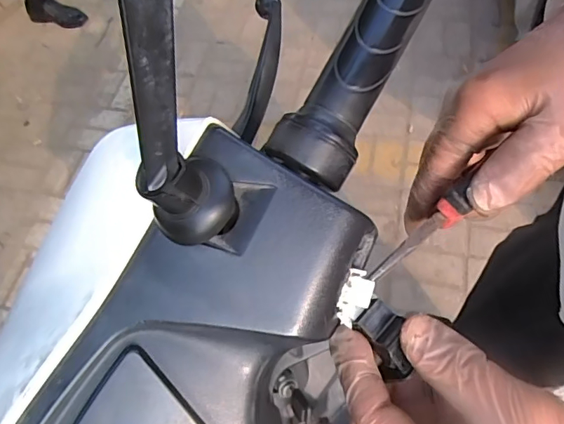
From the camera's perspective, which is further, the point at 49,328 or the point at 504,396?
the point at 49,328

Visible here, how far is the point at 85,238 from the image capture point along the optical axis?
0.245 meters

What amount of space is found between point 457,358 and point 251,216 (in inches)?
4.17

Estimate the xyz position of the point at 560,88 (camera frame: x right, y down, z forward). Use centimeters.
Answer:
(12.4, -5.5, 21.3)

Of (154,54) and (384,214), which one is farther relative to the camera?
(384,214)

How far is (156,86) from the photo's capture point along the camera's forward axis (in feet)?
0.537

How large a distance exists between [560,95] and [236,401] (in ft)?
0.655

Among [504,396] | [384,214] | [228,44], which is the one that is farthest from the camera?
[228,44]

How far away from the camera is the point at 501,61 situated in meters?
0.233

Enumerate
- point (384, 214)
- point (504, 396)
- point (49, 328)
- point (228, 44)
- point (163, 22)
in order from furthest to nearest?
point (228, 44) → point (384, 214) → point (49, 328) → point (504, 396) → point (163, 22)

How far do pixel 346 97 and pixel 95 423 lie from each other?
191 mm

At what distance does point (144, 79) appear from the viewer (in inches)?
6.26

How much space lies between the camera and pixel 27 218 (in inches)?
59.18

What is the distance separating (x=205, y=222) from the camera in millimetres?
206

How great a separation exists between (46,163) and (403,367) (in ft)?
5.270

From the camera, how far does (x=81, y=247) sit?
9.64 inches

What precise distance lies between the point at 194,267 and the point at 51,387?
8.0 cm

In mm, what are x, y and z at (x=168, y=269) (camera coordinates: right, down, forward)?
(-50, 26, 212)

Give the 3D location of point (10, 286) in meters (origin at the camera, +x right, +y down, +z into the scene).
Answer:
(-0.783, 0.216, 1.383)

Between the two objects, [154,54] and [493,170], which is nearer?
[154,54]

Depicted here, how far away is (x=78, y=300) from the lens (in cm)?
22.0

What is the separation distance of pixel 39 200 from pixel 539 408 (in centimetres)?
160.1

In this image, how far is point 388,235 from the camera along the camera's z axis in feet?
4.638
